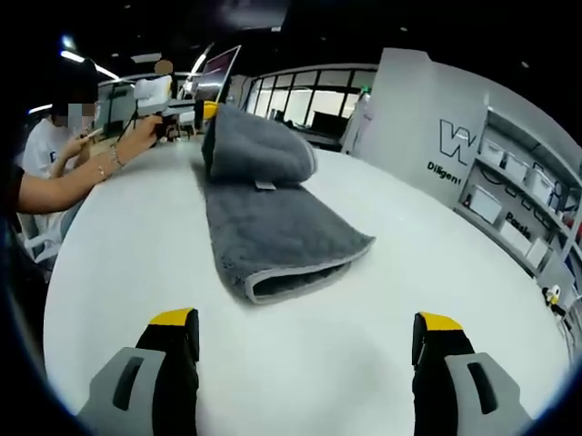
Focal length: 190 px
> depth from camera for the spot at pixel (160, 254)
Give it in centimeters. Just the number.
14.8
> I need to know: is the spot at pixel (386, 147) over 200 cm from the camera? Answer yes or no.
yes
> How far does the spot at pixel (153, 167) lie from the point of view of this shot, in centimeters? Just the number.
32.2
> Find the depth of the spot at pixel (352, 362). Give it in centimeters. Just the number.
10.9
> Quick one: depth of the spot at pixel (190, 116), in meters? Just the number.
0.275
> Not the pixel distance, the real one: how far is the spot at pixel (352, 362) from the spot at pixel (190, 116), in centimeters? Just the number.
42.4
